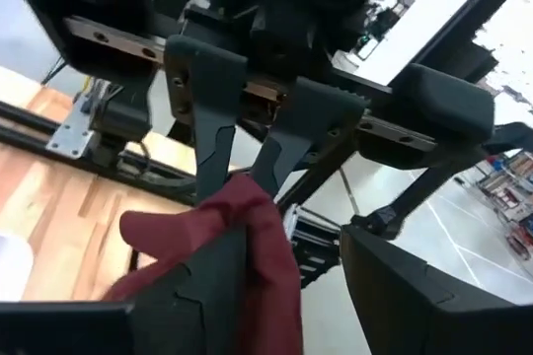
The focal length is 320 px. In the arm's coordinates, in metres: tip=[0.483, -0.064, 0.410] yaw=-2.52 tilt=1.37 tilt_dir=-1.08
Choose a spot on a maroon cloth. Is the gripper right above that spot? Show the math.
Maroon cloth: pixel (269, 237)
Where the gripper would land: (290, 240)
Error right in the picture ≈ -0.008 m
Error up in the picture ≈ -0.003 m
Picture right, in the arm's axes = (cos(yaw), sin(yaw)) = (cos(-2.52), sin(-2.52)) = (-0.813, -0.582)
Picture up, in the arm's axes = (-sin(yaw), cos(yaw)) = (0.582, -0.813)
Move = error right × picture right + error up × picture up = -0.008 × (-0.813, -0.582) + (-0.003) × (0.582, -0.813) = (0.005, 0.007) m
New position = tip + move = (0.483, -0.064) + (0.005, 0.007) = (0.488, -0.057) m
Length of the move = √(0.005² + 0.007²) = 0.009 m
Lined up (within 0.02 m)? 0.009 < 0.02, so yes
